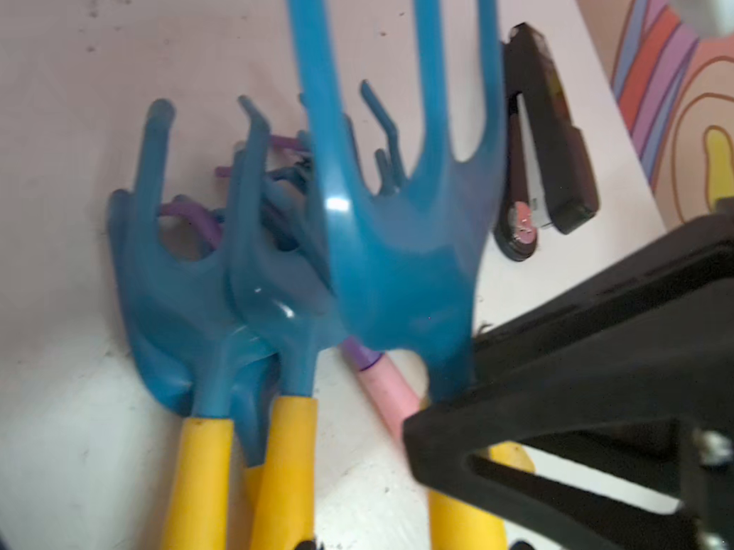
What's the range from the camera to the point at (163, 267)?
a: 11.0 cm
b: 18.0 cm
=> b
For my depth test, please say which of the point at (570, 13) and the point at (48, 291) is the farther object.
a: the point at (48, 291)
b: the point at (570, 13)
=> b
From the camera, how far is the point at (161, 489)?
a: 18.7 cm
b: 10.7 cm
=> a
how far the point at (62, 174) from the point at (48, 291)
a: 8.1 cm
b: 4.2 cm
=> b
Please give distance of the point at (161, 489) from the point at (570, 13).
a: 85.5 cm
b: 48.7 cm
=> b
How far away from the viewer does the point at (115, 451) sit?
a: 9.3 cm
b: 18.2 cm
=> b
